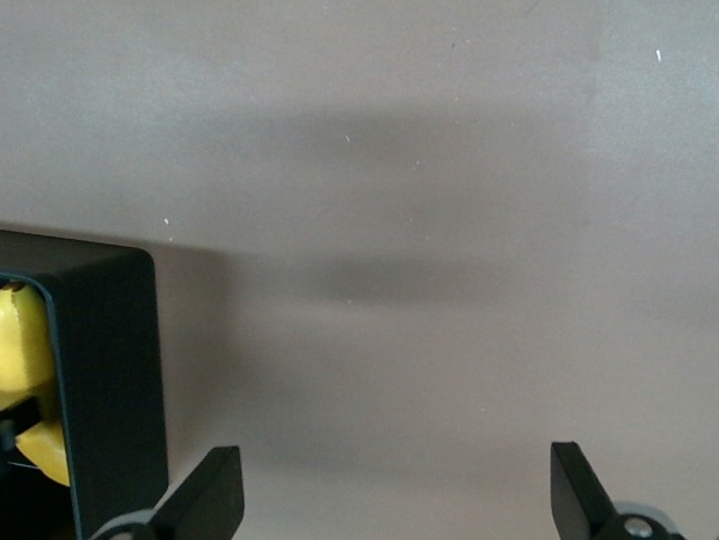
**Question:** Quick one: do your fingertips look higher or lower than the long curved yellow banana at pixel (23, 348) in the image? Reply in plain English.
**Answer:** In the image, the fingertips appear lower than the long curved yellow banana at pixel (23, 348).

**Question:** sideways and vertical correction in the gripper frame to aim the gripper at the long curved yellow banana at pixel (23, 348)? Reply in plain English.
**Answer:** Move 0.294 m to the left and 0.031 m down.

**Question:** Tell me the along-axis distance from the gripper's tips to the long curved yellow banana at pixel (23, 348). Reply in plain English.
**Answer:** Estimated 0.227 m.

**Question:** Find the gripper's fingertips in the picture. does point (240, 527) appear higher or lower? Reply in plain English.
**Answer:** Point (240, 527) is lower in the picture.

